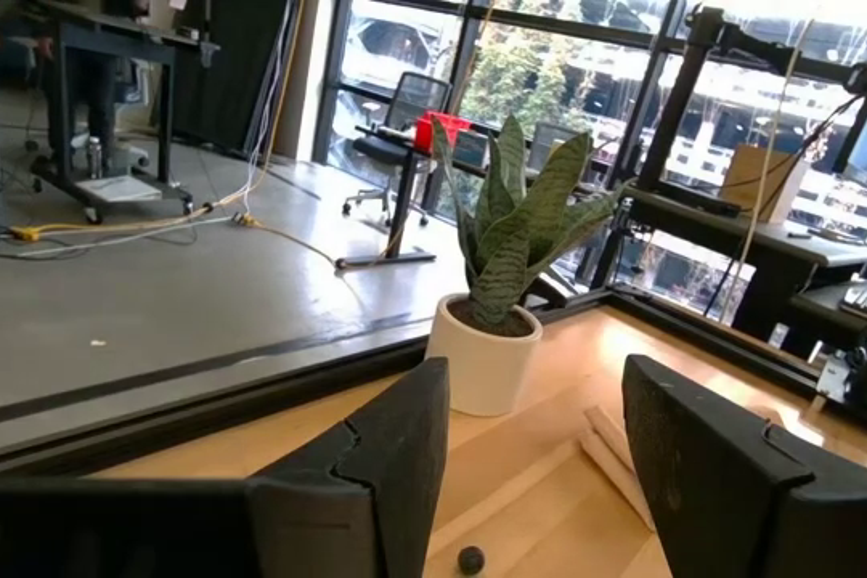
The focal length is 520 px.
Measured from the fingertips, the potted plant at (x=524, y=227) is 31cm away.
